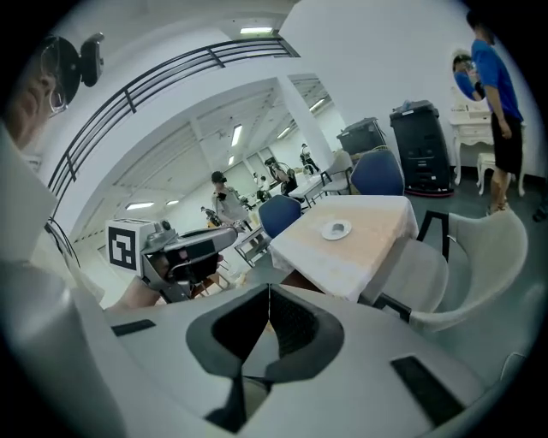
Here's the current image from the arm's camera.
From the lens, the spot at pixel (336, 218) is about 0.7 metres away.
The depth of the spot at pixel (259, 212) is 1.2 metres.
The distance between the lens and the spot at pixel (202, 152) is 3.1 metres.
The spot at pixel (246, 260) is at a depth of 1.9 metres.
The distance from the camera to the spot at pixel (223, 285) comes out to 2.0 metres.
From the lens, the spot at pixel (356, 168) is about 0.9 metres away.
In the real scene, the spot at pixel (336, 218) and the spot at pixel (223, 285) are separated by 2.1 metres, point to point.
